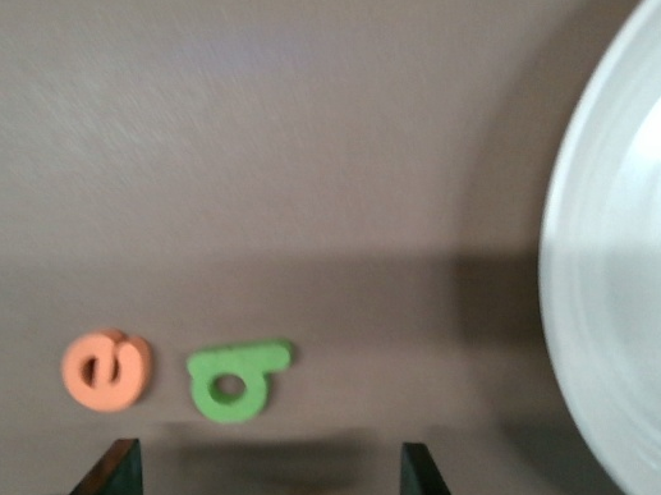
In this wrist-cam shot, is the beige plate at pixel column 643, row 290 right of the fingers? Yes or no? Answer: yes
